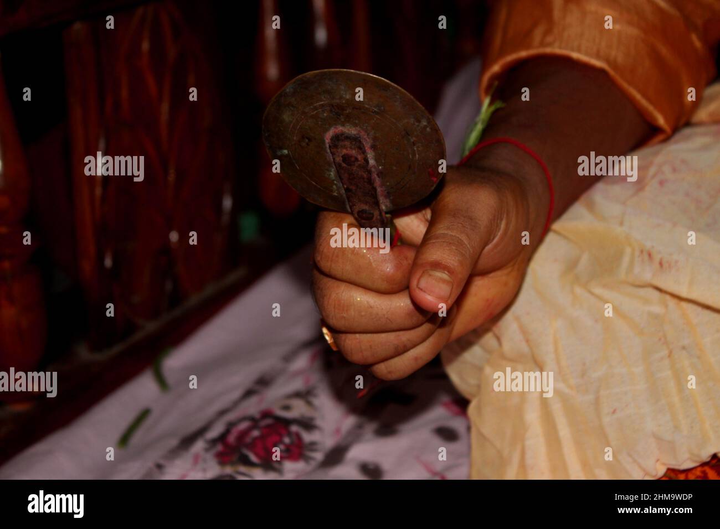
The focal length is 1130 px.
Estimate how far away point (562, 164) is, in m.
0.66
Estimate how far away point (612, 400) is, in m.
0.62
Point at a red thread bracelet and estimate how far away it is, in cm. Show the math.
Pixel: (530, 154)
Edge pixels: (485, 139), (554, 199)
Apparent size = sqrt((554 - 485)**2 + (199 - 139)**2) = 91 px
Actual size ~ 5.2 cm
Depth = focal length * actual size / apparent size = 1130 * 5.2 / 91 = 64.6 cm
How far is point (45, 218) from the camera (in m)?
0.89
